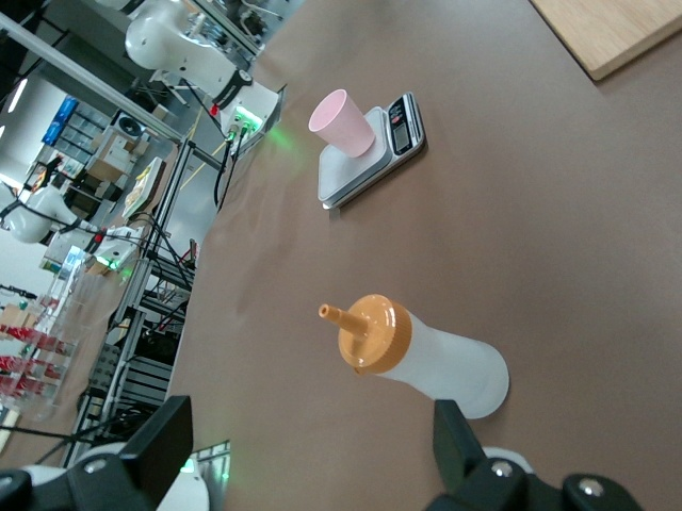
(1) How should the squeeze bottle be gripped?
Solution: Grip it gently around its white body, since squeezing hard could push out anything inside.
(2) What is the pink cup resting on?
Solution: The pink cup is resting on a small digital scale.
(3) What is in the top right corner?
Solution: It is a light brown wooden board.
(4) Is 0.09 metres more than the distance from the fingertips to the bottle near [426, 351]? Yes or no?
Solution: No
